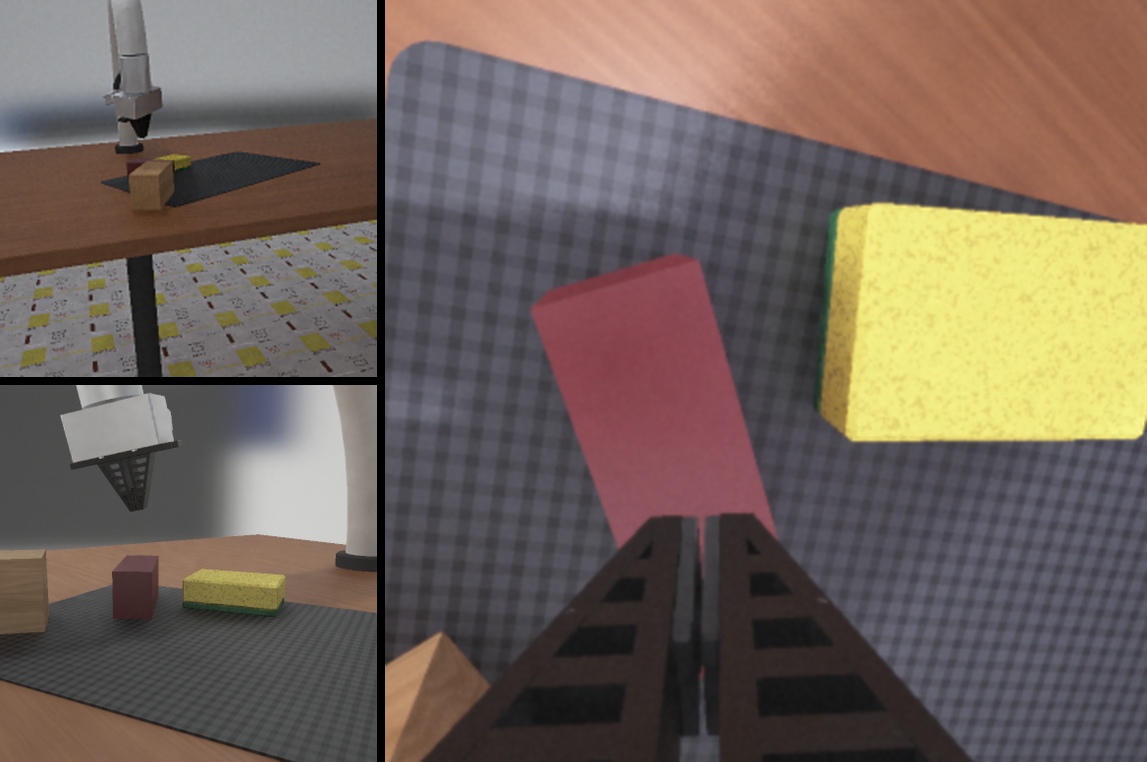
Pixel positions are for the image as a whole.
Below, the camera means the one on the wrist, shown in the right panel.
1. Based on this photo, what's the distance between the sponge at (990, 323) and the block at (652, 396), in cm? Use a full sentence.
The distance separating the sponge at (990, 323) and the block at (652, 396) is roughly 9.4 centimeters.
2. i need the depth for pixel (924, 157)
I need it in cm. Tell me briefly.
The distance from the camera to pixel (924, 157) is 18.6 centimeters.
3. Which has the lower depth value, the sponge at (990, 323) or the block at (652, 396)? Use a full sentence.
Of the two, the sponge at (990, 323) and the block at (652, 396), the one nearest the camera is the block.
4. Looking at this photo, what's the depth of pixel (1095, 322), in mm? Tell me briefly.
In camera coordinates, pixel (1095, 322) has a depth of 176 millimeters.
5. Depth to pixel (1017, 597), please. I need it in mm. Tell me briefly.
Looking through the camera, pixel (1017, 597) is about 232 millimeters away.
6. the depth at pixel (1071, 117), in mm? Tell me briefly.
Pixel (1071, 117) lies at roughly 195 millimeters from the camera.
